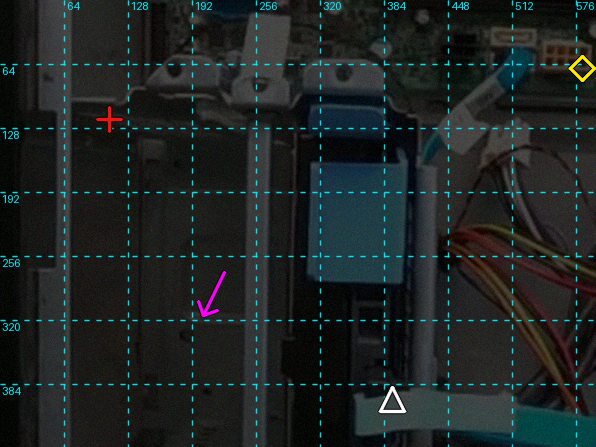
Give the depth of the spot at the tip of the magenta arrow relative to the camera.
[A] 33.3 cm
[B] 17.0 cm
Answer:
[A] 33.3 cm
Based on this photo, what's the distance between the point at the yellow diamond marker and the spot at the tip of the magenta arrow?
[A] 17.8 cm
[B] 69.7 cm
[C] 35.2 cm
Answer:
[A] 17.8 cm
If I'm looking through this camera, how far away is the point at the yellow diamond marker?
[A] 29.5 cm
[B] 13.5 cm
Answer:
[A] 29.5 cm
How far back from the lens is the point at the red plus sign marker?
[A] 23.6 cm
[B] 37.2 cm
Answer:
[A] 23.6 cm
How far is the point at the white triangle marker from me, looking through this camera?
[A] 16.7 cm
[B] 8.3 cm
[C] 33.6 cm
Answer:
[A] 16.7 cm
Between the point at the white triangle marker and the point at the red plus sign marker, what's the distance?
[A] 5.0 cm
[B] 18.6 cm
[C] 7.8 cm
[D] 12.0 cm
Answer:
[D] 12.0 cm
